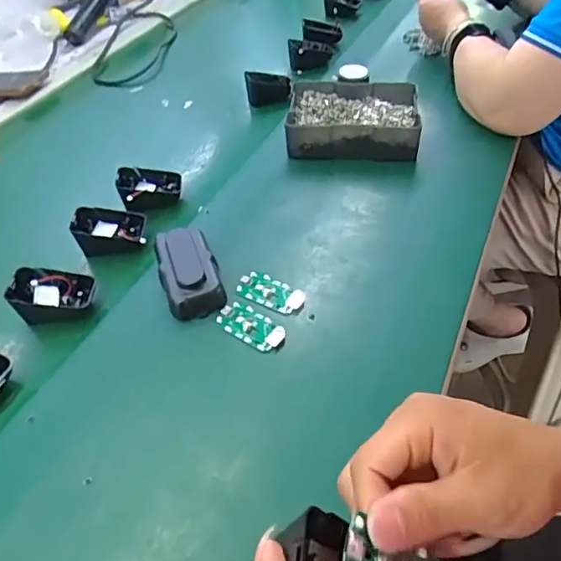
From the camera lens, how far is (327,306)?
0.48m

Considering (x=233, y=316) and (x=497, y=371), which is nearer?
(x=233, y=316)

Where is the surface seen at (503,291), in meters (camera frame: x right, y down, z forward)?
(0.542, 0.027, 1.275)

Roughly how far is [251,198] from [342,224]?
4.39 inches

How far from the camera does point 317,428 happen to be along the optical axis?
40.3 centimetres

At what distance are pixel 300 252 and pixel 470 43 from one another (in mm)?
386

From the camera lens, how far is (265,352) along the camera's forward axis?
45.1 centimetres

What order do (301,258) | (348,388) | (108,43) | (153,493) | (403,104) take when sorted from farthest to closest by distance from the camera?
(108,43)
(403,104)
(301,258)
(348,388)
(153,493)

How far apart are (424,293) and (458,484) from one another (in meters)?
0.26

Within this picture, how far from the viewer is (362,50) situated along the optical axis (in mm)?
947

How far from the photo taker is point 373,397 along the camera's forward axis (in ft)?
1.38

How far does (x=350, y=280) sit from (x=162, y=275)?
0.574ft

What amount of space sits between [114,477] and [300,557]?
201 mm

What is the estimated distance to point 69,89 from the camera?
0.91 m

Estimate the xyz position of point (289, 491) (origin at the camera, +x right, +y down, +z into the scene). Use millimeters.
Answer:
(7, 146, 373)

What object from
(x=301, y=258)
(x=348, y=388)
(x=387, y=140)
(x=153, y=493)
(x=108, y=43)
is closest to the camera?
(x=153, y=493)

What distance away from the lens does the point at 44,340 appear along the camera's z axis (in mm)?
504

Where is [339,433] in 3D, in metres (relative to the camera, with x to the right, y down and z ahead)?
(0.044, 0.114, 0.400)

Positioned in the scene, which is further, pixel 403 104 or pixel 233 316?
pixel 403 104

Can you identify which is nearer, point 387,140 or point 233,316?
point 233,316

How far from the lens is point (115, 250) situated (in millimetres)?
556

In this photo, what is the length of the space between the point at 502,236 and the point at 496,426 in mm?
573

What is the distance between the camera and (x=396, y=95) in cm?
68.8
